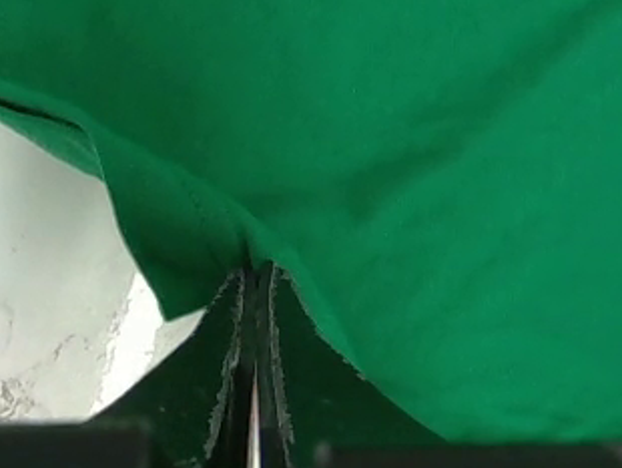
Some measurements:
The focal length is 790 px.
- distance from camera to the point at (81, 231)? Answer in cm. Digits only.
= 20.2
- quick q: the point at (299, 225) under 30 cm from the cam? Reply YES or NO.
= YES
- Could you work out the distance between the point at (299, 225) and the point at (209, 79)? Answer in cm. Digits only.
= 4.9
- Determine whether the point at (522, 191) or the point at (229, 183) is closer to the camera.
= point at (229, 183)
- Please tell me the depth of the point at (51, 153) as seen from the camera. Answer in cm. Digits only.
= 19.3
